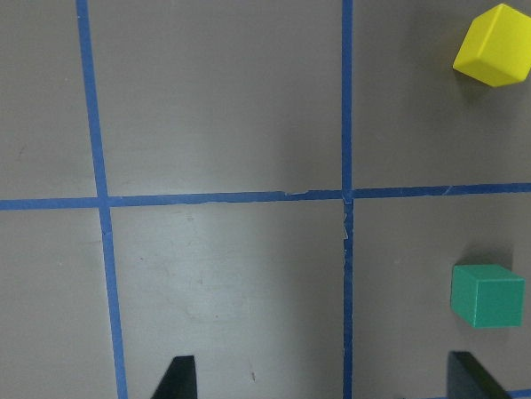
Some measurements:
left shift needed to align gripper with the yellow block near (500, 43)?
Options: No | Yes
No
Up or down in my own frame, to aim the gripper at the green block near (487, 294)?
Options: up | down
down
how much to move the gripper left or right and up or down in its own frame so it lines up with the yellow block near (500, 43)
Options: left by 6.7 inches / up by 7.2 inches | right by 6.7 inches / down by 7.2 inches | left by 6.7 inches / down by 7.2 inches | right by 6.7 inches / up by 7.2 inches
right by 6.7 inches / up by 7.2 inches
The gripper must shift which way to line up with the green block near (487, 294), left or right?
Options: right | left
right
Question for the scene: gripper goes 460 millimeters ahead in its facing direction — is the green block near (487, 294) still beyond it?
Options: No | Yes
No
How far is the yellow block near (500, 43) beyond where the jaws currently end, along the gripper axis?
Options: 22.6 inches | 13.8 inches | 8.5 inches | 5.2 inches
8.5 inches
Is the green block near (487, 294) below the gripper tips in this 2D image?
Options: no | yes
no
